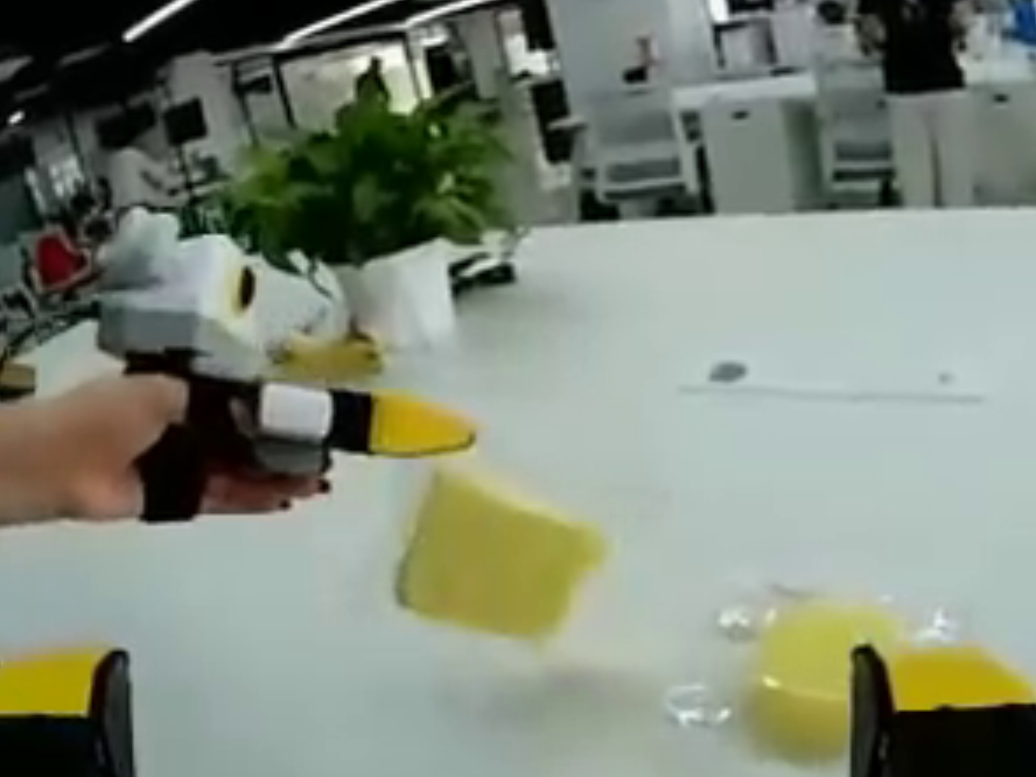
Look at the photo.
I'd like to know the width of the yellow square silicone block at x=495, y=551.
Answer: ~9 centimetres.
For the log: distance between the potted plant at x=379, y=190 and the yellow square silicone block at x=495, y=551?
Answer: ~60 centimetres.
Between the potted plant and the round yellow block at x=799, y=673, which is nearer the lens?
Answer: The round yellow block.
